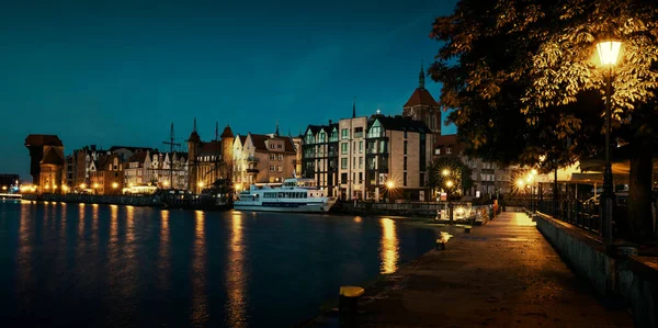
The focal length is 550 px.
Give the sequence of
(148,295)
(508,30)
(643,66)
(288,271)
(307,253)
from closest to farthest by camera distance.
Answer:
1. (643,66)
2. (508,30)
3. (148,295)
4. (288,271)
5. (307,253)

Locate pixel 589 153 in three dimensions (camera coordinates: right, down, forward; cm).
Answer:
(878, -37, 1850)

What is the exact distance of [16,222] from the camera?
234 ft

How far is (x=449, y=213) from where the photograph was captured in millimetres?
64250

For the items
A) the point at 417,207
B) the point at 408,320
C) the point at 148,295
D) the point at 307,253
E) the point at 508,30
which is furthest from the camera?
the point at 417,207

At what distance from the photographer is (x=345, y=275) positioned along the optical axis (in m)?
26.6

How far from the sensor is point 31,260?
33312 millimetres

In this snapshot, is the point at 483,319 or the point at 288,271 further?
the point at 288,271

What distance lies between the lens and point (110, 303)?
66.2ft

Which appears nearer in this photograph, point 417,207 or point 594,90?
point 594,90

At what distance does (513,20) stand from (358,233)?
128ft

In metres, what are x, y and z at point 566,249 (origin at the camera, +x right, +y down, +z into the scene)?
(7.92, 2.85, 18.30)

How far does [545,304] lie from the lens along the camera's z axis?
11391 millimetres

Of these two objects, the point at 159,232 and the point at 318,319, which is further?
the point at 159,232

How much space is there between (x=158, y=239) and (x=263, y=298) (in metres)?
28.6

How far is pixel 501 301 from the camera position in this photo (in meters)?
11.7

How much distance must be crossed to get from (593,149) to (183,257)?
2524 centimetres

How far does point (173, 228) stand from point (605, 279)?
177 ft

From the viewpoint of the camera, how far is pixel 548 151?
693 inches

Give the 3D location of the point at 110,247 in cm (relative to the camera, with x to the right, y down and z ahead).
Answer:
(-1609, 613, 4034)

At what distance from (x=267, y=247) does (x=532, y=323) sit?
3173cm

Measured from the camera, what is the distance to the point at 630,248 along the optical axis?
10523 millimetres

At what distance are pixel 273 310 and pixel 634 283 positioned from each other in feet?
45.1
